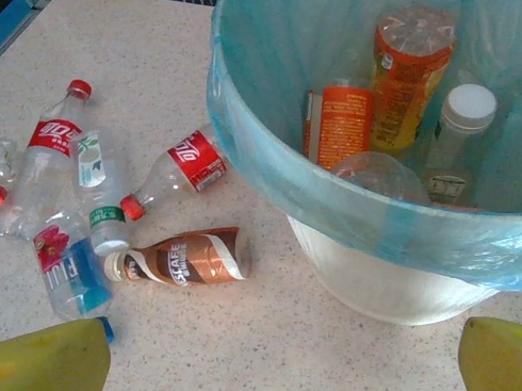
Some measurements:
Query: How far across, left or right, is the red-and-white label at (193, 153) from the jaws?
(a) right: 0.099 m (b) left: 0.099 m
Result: b
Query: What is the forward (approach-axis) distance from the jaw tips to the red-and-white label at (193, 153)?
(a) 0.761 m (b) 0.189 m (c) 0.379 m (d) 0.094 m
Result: c
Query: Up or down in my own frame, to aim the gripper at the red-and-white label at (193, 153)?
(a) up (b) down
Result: b
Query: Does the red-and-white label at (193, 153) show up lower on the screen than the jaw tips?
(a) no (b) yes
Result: a
